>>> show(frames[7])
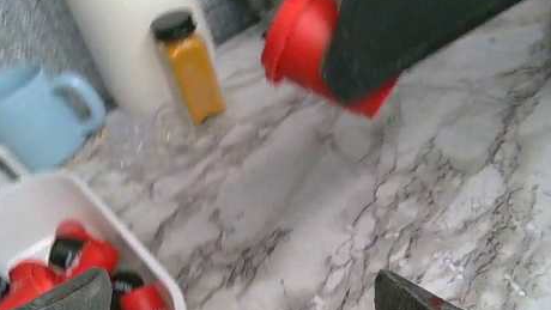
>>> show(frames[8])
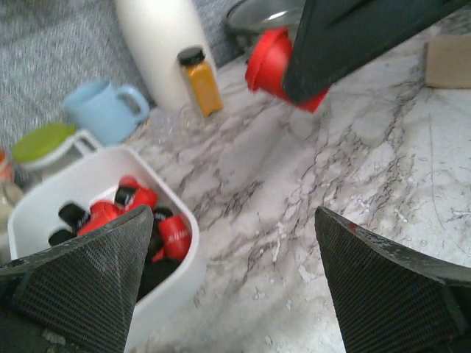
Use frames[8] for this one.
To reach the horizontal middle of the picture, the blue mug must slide right.
